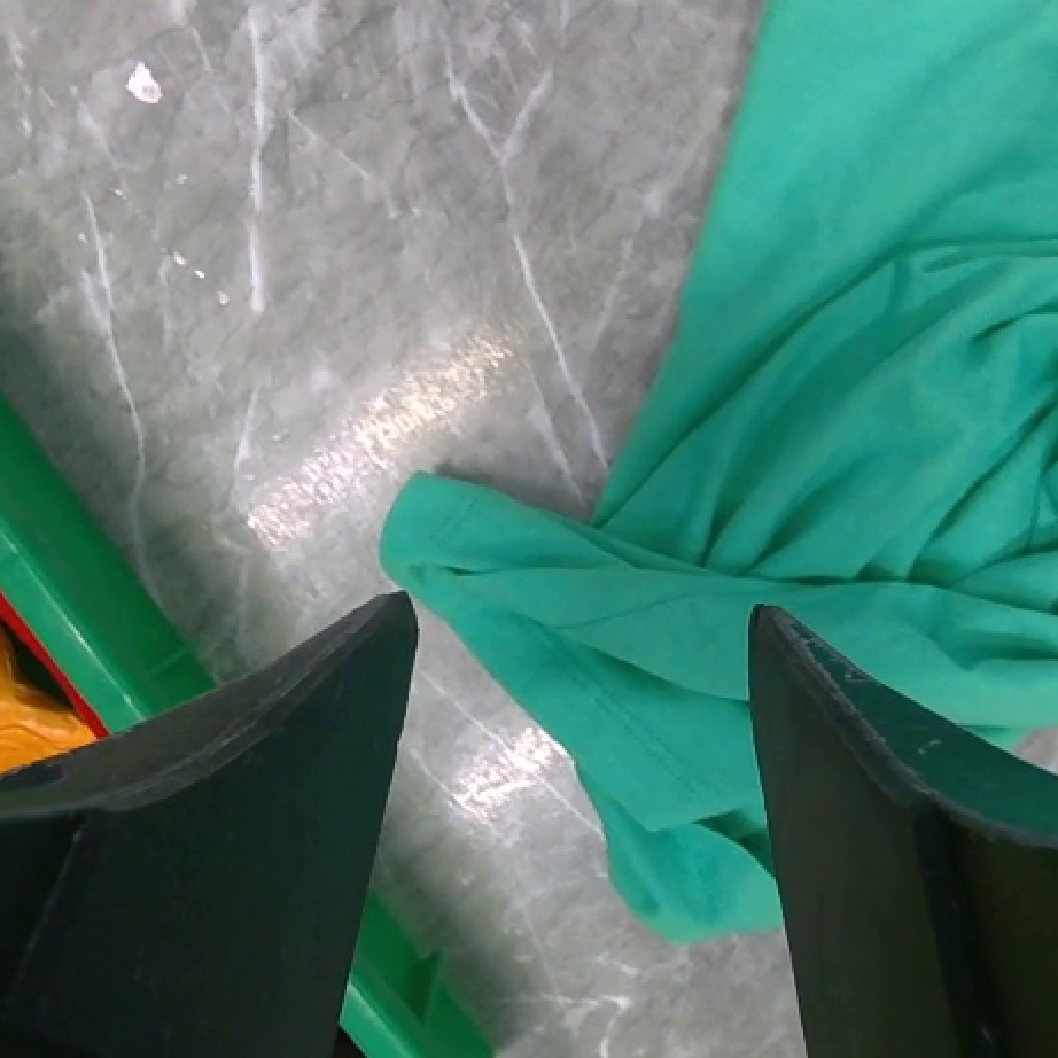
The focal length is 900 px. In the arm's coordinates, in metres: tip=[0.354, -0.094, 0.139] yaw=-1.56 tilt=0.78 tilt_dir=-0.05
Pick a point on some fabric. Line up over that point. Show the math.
Fabric: pixel (997, 409)
Spot straight below the gripper: (575, 539)
Gap right in the picture ≈ 0.111 m
Gap up in the picture ≈ 0.037 m
Picture right, in the arm's axes = (cos(yaw), sin(yaw)) = (cos(-1.56), sin(-1.56)) = (0.011, -1.000)
Picture up, in the arm's axes = (-sin(yaw), cos(yaw)) = (1.000, 0.011)
Move = gap right × picture right + gap up × picture up = 0.111 × (0.011, -1.000) + 0.037 × (1.000, 0.011) = (0.038, -0.111) m
Target = tip + move = (0.354, -0.094) + (0.038, -0.111) = (0.392, -0.205) m
Length of the move = √(0.038² + (-0.111)²) = 0.117 m
Lined up to begin with (within 0.02 m)? 0.117 ≥ 0.02, so no
